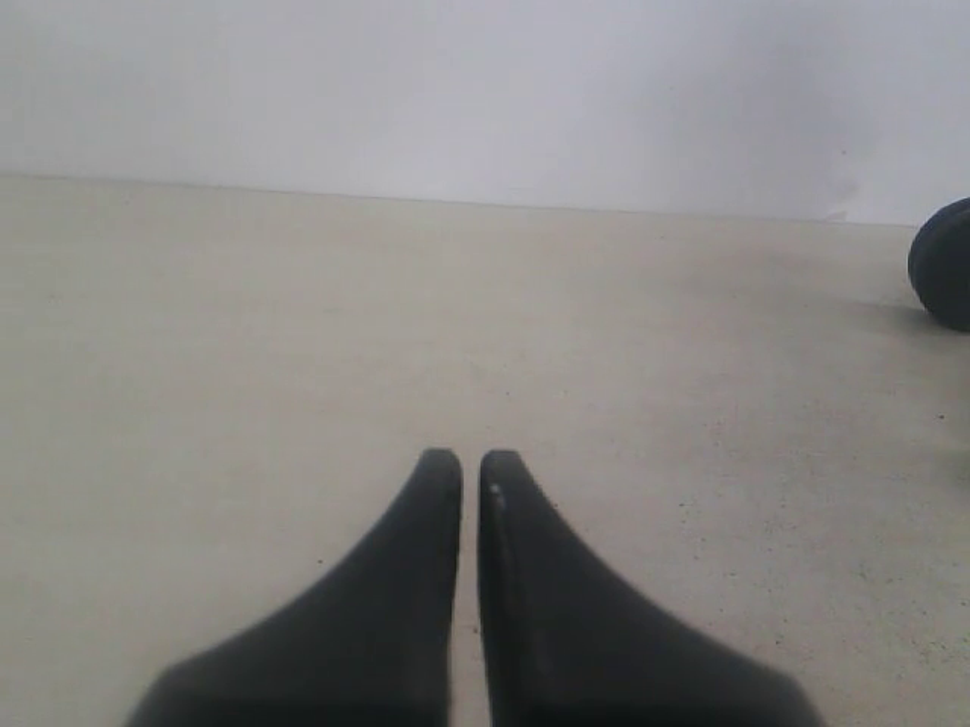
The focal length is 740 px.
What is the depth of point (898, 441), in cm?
38.2
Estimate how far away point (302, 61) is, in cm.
55.7
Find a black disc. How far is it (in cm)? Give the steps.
Location: (949, 262)
Edges: (938, 211), (938, 323)
Size in pixels = 323 - 211 = 112 px
Actual size ≈ 6.9 cm
Distance = focal length * actual size / size in pixels = 740 * 6.9 / 112 = 45.6 cm
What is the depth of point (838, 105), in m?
0.566
